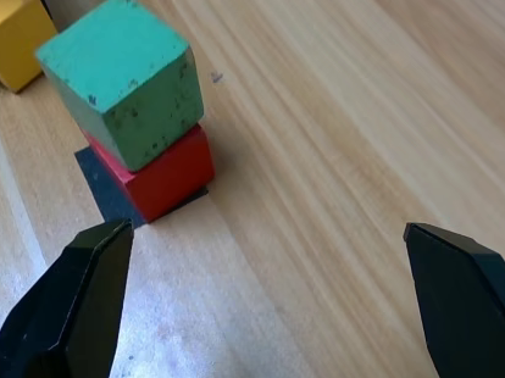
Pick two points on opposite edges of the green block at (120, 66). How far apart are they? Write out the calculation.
Real size: about 5.7 cm
Opposite edges: (85, 16), (174, 142)
Size in pixels = sqrt((174 - 85)^2 + (142 - 16)^2) = 154 px
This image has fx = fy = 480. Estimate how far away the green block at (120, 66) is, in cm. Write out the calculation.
Depth = focal length * real size / size in pixels = 480 * 5.7 / 154 = 17.8 cm
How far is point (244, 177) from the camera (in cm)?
23.0
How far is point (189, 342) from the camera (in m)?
0.197
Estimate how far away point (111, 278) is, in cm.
11.0
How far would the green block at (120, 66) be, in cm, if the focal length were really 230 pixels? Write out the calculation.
Depth = focal length * real size / size in pixels = 230 * 5.7 / 154 = 8.5 cm
